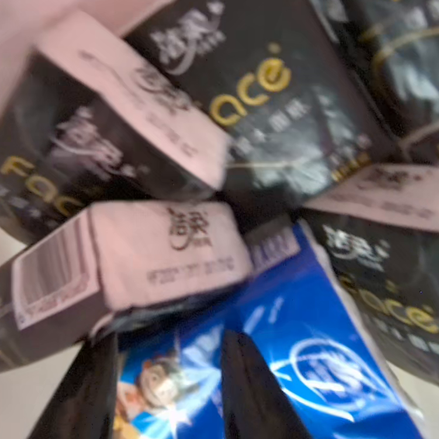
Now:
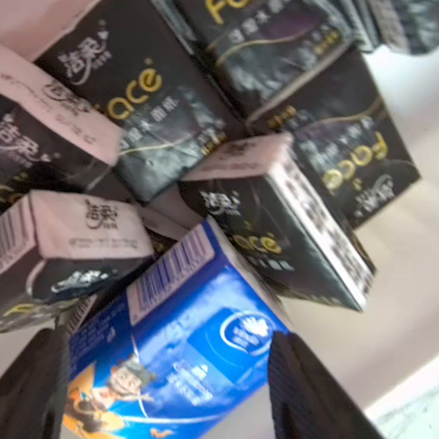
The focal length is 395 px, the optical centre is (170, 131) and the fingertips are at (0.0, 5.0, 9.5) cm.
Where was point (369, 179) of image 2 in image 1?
out of view
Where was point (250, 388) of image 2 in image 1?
out of view
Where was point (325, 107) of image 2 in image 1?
out of view
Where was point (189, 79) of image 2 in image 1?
[328, 77]
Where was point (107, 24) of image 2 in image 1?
out of view
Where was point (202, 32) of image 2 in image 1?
[362, 10]
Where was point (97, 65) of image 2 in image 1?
[203, 49]
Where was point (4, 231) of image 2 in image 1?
[58, 256]
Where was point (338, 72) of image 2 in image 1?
out of view
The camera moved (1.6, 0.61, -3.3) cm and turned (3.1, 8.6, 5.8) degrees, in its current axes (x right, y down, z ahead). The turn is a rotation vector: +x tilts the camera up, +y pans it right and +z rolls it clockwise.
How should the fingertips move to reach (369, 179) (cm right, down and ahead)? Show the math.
In image 1: out of view, so can't triangulate
Depth by eye ≈ 14.6 cm
Right of the camera = (x − centre x) × depth ÷ focal length = (369 − 170) × 14.6 ÷ 395 = 7.4 cm
Down from the camera = (y − centre y) × depth ÷ focal length = (179 − 131) × 14.6 ÷ 395 = 1.8 cm
From the fingertips = (right, down, depth) − fingertips = (7.4, 1.8, 14.6) − (0.0, 5.0, 9.5) = (7.4, -3.2, 5.1) cm
Is that point where the fingertips would close? no
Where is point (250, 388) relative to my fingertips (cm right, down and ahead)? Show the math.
In image 1: out of view, so can't triangulate
Depth by eye ≈ 13.0 cm
Right of the camera ≈ 2.7 cm
Down from the camera ≈ 8.0 cm
From the fingertips = (right, down, depth) − fingertips = (2.7, 8.0, 13.0) − (0.0, 5.0, 9.5) = (2.7, 3.0, 3.5) cm
Is that point where the fingertips would close? no
